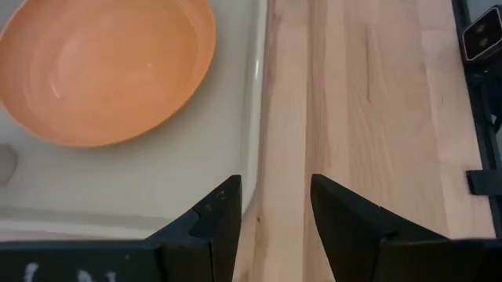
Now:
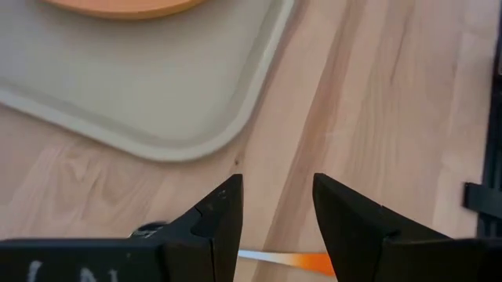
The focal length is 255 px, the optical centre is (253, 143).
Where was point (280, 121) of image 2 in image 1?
[283, 172]
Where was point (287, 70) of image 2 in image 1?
[275, 126]
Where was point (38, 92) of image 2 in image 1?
[94, 213]
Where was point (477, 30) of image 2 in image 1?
[433, 24]
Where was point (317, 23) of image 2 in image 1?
[288, 75]
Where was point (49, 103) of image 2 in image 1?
[105, 220]
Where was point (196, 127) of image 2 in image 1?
hidden
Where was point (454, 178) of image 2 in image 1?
[454, 170]
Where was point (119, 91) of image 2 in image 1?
[151, 192]
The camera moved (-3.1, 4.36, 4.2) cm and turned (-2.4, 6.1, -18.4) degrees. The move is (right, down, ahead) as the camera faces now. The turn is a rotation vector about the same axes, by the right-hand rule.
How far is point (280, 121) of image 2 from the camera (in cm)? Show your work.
Same point in image 1: (283, 172)
Lens distortion: small
Corrected for the turn = (283, 172) rotated by (2.4, -6.1, 18.4) degrees = (247, 165)
Parallax in y = 165 − 121 = 44 px
Pixels from centre = 165 − 143 = 22 px
Depth = (focal length × move down − pixels from centre × move ahead) ÷ parallax = (255 × 4.36 − 22 × 4.2) ÷ 44 = (1111.8 − 92.4) ÷ 44 = 1019.4 ÷ 44 = 23.2 cm
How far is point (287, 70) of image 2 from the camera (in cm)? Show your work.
Same point in image 1: (275, 126)
Lens distortion: small
Corrected for the turn = (275, 126) rotated by (2.4, -6.1, 18.4) degrees = (254, 119)
Parallax in y = 119 − 70 = 49 px
Pixels from centre = 119 − 143 = -24 px
Depth = (focal length × move down − pixels from centre × move ahead) ÷ parallax = (255 × 4.36 − (-24) × 4.2) ÷ 49 = (1111.8 − (-100.8)) ÷ 49 = 1212.6 ÷ 49 = 24.7 cm
